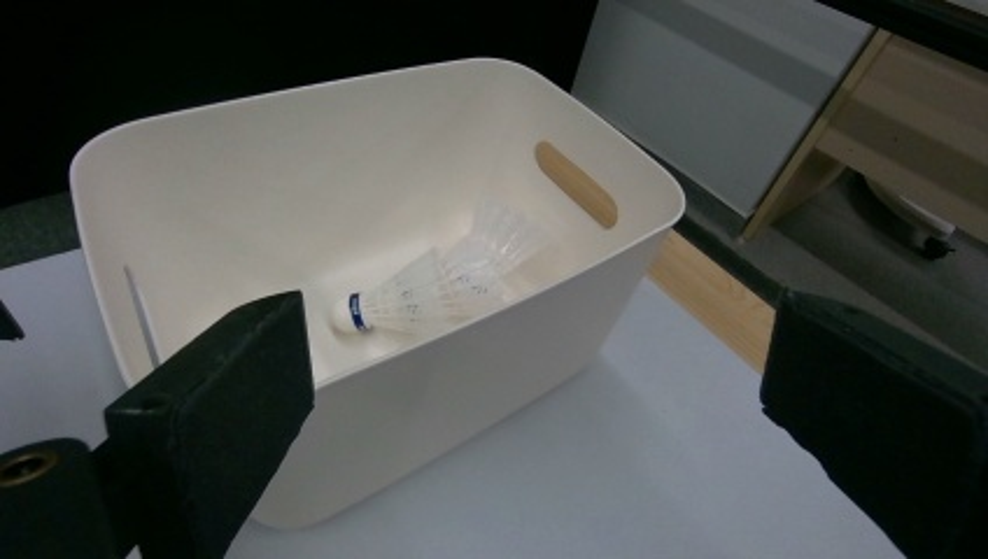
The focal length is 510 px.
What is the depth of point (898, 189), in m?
1.137
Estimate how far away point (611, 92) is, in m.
1.573
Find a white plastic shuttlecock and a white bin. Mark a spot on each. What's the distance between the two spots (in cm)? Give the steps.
White plastic shuttlecock: pixel (448, 287), depth ≈ 33.1 cm
White bin: pixel (266, 194), depth ≈ 30.8 cm
Gap in the image plane ≈ 12.3 cm
Depth gap = 33.1 - 30.8 = 2.3 cm
Total distance = √(gap in the image plane² + depth gap²) = √(12.3² + 2.3²) = 12.5 cm
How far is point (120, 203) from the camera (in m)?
0.241
